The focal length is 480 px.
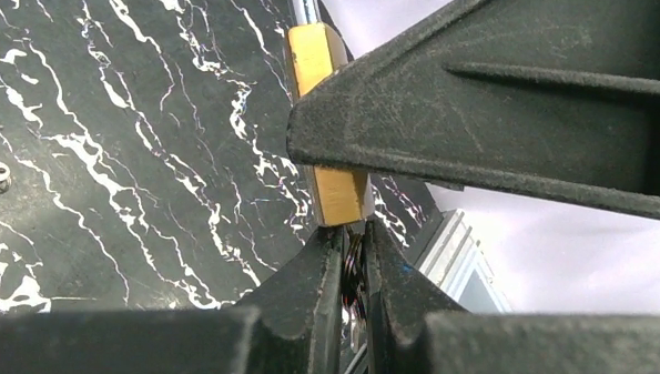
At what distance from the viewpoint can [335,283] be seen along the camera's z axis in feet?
0.312

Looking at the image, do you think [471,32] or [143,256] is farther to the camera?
[143,256]

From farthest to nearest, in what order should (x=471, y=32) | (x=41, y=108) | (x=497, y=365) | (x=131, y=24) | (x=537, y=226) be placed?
(x=537, y=226), (x=131, y=24), (x=41, y=108), (x=471, y=32), (x=497, y=365)

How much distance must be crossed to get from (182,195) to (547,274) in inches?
22.87

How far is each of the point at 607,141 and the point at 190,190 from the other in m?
0.409

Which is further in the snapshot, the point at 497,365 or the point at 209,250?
the point at 209,250

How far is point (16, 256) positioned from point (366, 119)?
0.348 metres

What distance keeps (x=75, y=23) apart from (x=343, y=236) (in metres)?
0.403

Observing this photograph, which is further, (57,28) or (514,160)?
(57,28)

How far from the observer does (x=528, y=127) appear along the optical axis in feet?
0.315

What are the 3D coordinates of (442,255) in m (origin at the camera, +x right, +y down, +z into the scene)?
(0.170, 0.103, 0.716)

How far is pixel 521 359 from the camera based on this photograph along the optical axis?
0.103 feet

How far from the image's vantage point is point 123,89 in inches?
17.17

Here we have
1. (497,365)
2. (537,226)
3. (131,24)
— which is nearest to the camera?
(497,365)

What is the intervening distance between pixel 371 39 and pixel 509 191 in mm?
636

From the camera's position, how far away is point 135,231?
0.415 meters

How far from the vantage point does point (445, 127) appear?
9.7 cm

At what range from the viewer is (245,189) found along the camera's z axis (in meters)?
0.501

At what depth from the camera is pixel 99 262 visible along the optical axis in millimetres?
389

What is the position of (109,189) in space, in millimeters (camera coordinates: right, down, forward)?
(-181, 1, 407)

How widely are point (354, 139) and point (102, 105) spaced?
15.06 inches

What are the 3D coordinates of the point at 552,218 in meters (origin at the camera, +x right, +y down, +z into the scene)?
(0.331, 0.046, 0.690)

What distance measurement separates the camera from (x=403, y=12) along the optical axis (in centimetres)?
64.1
